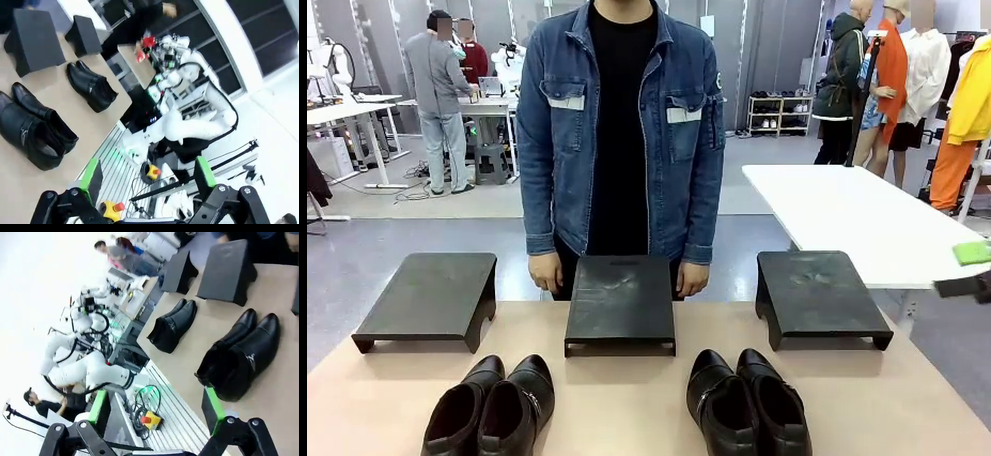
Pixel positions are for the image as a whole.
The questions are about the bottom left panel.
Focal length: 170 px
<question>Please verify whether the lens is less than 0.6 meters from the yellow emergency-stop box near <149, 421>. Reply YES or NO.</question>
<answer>NO</answer>
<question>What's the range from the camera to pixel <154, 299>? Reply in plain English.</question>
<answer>Around 2.1 meters.</answer>
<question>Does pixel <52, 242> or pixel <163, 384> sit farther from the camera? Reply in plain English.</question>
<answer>Pixel <52, 242>.</answer>
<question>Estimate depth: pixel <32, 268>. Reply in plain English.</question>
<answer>2.8 meters, roughly.</answer>
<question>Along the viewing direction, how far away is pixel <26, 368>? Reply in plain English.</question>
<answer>Roughly 2.7 meters from the viewpoint.</answer>
